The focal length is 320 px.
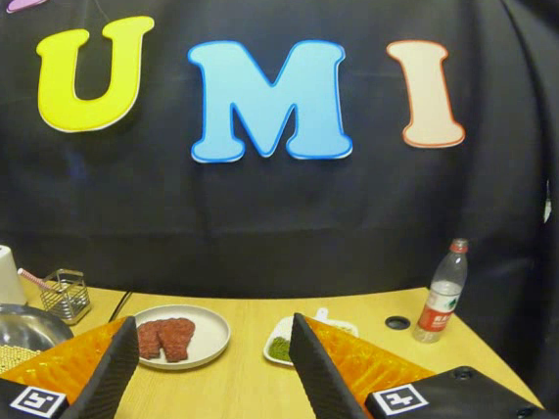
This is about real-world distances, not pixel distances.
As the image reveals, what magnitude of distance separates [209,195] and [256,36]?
1.473ft

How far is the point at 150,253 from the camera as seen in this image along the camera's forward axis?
2.360 feet

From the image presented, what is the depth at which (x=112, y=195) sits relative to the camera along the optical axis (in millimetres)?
686

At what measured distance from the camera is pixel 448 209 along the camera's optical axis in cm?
74.4

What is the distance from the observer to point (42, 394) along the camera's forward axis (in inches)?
2.32

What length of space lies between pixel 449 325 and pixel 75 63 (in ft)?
3.761

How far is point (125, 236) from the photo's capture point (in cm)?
70.7

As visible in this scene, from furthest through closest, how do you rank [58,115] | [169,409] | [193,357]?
[58,115], [193,357], [169,409]

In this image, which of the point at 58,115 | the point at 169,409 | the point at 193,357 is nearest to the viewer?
the point at 169,409

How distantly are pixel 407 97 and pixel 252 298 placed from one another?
67.8 centimetres

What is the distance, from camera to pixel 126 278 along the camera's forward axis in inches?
28.70

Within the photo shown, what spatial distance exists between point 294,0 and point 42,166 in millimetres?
830

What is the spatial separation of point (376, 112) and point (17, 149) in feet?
3.118

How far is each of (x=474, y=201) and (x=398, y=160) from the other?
0.268m

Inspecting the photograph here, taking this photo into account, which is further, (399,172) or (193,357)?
(399,172)

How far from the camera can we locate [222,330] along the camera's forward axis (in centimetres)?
56.6

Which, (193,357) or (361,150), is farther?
(361,150)

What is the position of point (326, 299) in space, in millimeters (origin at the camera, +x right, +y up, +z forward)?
(121, -245, 737)

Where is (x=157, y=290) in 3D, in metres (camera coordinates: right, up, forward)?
(-0.303, -0.240, 0.739)

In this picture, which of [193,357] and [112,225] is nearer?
[193,357]

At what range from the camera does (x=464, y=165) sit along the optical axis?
0.724 m

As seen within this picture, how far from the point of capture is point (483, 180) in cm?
72.8

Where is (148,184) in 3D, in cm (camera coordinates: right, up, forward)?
(-30.5, 6.5, 68.8)
